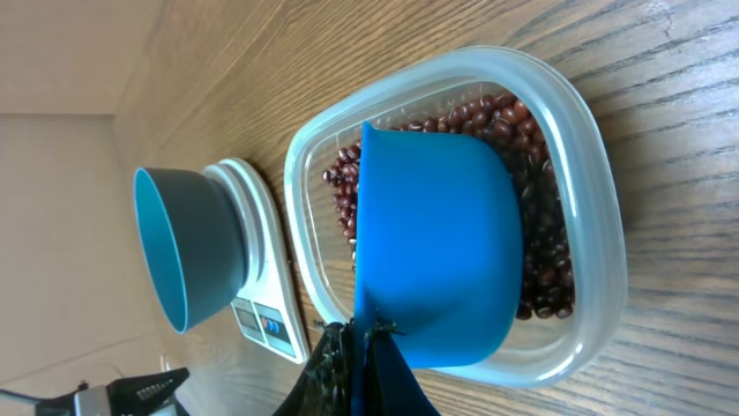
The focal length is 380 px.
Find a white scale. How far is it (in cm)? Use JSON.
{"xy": [266, 305], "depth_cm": 39.7}
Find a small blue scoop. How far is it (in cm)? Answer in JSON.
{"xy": [440, 237], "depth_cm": 11.0}
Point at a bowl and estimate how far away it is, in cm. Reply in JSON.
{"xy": [547, 348], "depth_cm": 11.8}
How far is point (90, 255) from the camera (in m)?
0.977
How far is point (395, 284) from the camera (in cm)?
10.4
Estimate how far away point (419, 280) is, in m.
0.106
